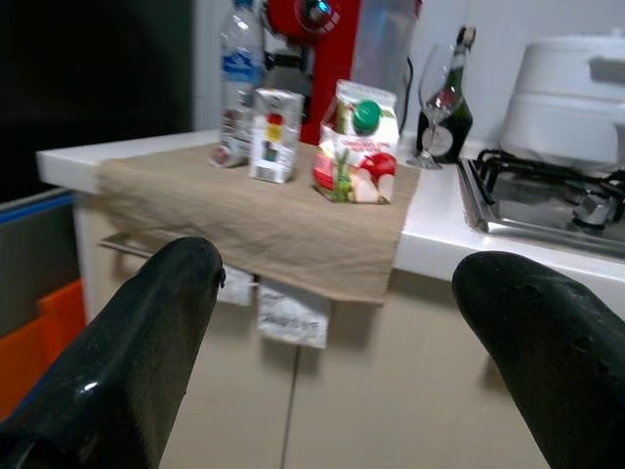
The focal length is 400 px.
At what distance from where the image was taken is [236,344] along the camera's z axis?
45.8 cm

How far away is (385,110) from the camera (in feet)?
1.32

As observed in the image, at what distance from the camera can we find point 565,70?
539 millimetres

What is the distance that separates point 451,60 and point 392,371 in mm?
580

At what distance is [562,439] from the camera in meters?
0.07

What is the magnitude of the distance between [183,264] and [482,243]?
31.4 centimetres

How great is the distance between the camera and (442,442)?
0.41 meters

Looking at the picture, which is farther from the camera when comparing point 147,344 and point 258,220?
point 258,220

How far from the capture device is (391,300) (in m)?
0.38

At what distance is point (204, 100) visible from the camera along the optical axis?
0.96 metres

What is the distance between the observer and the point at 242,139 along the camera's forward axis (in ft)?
1.56

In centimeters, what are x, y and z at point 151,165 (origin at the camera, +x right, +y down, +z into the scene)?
(-18.0, -6.9, 44.4)

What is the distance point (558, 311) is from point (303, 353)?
39.0cm

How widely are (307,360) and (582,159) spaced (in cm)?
47.2

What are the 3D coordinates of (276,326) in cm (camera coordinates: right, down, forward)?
(-3.4, 10.0, 39.6)

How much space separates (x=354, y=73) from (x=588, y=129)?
1.128ft

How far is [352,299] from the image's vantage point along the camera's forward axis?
35.2cm

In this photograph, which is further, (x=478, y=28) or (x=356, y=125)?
(x=478, y=28)

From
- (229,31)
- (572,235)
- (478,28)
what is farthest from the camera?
(478,28)

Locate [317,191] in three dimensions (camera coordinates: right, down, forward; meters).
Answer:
(0.007, -0.039, 0.423)

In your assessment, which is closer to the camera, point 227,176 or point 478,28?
point 227,176

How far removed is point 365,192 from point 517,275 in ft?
1.06

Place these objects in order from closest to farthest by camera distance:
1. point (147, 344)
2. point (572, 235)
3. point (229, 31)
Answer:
point (147, 344), point (572, 235), point (229, 31)
